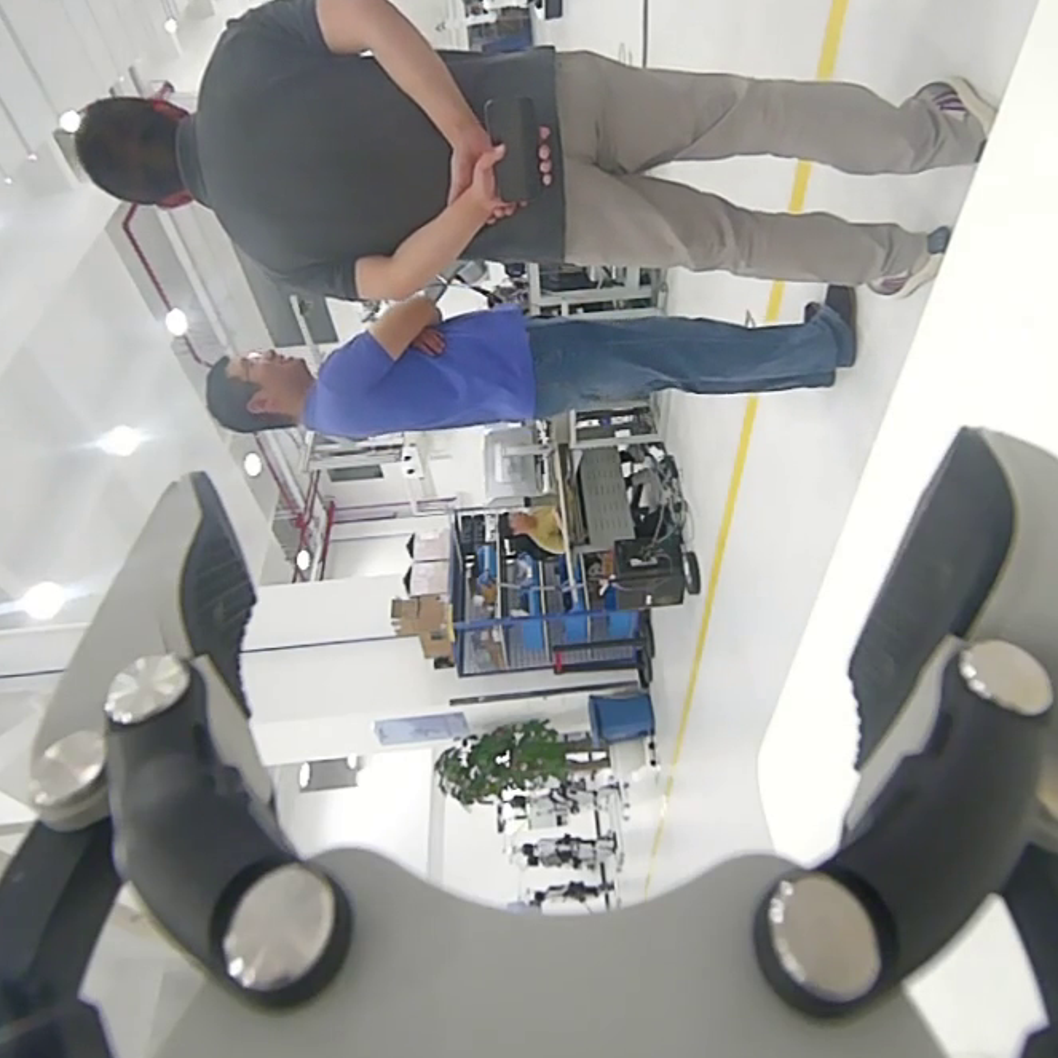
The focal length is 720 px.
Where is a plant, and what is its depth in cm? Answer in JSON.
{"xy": [522, 754], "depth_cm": 587.8}
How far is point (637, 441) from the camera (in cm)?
470.5
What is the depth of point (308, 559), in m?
6.402
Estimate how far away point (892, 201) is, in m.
1.692
